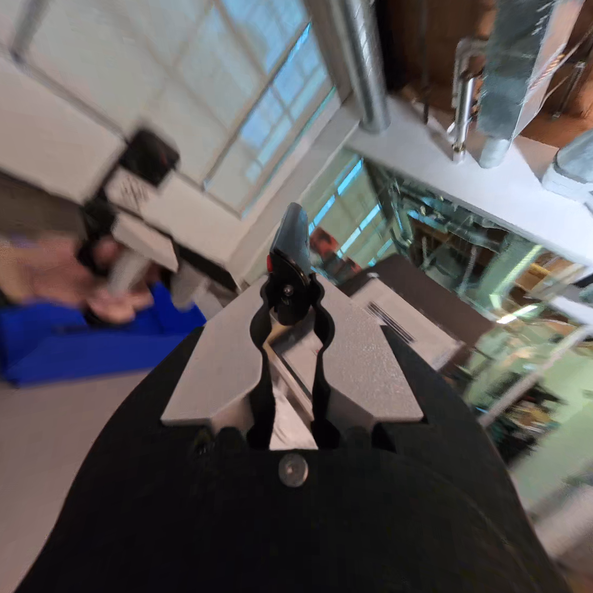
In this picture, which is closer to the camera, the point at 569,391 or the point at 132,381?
the point at 132,381

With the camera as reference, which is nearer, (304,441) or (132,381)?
(132,381)

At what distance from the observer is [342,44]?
2.30 meters

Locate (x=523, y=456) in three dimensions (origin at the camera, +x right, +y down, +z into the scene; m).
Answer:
(3.293, 2.326, 3.607)

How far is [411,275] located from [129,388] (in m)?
0.64

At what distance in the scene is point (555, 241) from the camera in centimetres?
212.4

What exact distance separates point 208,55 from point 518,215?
3200 millimetres

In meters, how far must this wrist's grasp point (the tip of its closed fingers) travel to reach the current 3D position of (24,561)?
0.36

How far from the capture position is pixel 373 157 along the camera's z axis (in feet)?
10.26

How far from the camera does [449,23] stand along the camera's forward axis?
91.51 inches

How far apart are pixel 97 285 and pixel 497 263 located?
516.8cm

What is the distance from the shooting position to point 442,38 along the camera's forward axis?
2476 mm

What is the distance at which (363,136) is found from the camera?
3251 millimetres

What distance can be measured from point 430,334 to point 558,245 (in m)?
2.58

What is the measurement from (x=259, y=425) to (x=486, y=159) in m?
3.13

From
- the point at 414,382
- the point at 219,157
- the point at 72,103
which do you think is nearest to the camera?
the point at 414,382

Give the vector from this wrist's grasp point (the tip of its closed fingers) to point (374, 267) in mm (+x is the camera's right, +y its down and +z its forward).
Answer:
(201, -60, 484)

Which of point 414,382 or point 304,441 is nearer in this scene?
point 414,382

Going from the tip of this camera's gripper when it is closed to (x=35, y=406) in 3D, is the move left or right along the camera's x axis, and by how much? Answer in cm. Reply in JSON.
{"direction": "left", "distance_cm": 33.5}

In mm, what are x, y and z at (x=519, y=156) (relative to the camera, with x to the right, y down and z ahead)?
(2125, -1339, 2373)

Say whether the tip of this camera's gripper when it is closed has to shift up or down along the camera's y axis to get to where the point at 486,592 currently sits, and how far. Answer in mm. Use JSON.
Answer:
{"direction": "down", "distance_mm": 57}

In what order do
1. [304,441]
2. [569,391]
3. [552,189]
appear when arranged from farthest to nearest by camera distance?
[569,391] → [552,189] → [304,441]

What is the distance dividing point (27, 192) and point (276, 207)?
8.142ft

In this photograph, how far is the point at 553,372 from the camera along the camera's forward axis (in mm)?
4529

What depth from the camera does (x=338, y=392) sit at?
7.0 cm

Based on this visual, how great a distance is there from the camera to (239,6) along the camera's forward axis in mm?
2189

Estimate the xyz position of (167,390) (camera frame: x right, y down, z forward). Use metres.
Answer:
(-0.037, 0.027, 0.071)
